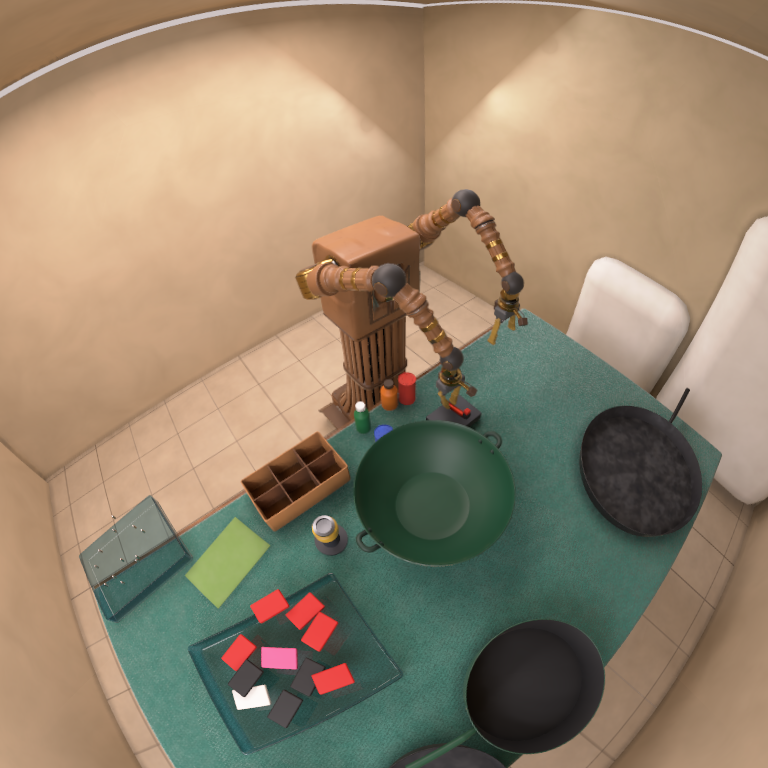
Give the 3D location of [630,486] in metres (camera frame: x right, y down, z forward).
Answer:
(0.844, 0.351, 1.086)

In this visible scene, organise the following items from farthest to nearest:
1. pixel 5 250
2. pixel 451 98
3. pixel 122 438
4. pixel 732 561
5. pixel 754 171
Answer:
1. pixel 122 438
2. pixel 451 98
3. pixel 732 561
4. pixel 5 250
5. pixel 754 171

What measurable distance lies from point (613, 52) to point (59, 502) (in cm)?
415.1

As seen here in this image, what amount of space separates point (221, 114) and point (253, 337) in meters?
1.550

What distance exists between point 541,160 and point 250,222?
5.861 ft

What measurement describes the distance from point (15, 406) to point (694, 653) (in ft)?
13.253

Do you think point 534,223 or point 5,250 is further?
point 534,223

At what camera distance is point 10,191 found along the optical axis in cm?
102.1

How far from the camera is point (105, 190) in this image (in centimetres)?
139.8

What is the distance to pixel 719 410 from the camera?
4.747 ft

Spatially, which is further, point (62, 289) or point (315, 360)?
point (315, 360)

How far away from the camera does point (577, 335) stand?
7.113 ft

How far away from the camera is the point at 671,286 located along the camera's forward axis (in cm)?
160.0

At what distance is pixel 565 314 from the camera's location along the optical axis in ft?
7.662

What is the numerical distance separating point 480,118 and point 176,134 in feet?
5.911

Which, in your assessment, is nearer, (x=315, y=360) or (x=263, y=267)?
(x=263, y=267)

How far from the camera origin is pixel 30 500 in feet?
5.217

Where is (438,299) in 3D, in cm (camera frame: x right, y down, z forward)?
(43.2, -67.0, 295.5)

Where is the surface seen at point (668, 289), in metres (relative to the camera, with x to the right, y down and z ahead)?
(1.541, -0.512, 1.624)

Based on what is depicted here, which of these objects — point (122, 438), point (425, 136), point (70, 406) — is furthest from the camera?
point (425, 136)

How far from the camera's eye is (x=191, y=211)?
5.921 feet

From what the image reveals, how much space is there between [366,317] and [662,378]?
1866 millimetres

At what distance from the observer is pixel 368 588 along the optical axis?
0.958 meters
